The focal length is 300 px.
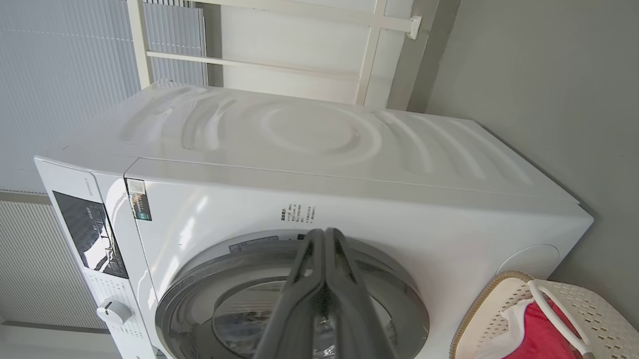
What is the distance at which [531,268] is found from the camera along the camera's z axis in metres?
0.482

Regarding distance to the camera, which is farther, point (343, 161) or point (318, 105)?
point (318, 105)

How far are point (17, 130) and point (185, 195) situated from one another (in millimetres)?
1412

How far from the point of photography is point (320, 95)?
1234 millimetres

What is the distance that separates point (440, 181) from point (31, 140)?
165.3 cm

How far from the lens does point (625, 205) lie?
0.413 meters

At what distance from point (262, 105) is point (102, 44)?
0.879m

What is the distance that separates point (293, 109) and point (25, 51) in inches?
46.72

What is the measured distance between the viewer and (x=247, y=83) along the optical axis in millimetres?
1203

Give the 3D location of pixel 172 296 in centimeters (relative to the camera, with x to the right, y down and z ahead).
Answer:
(-22.0, 17.6, 43.3)

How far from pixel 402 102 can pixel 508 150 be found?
57.5 centimetres

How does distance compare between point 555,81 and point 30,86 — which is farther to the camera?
point 30,86

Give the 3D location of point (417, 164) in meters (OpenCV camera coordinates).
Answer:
(0.162, -0.025, 0.501)

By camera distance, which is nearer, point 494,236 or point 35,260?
point 494,236

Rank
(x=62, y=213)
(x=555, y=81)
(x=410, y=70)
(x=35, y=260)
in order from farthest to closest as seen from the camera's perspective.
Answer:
1. (x=35, y=260)
2. (x=410, y=70)
3. (x=555, y=81)
4. (x=62, y=213)

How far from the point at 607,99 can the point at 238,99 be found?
25.67 inches

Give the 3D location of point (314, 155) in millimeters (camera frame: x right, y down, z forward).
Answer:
(-9, -39, 484)

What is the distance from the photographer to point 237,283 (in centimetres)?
45.6

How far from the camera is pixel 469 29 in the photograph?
2.847 feet

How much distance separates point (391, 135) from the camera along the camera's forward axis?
1.955 feet

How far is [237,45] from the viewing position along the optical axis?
1.132 meters

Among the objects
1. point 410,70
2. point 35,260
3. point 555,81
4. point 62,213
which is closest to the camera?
point 62,213

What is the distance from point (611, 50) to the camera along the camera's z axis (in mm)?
450
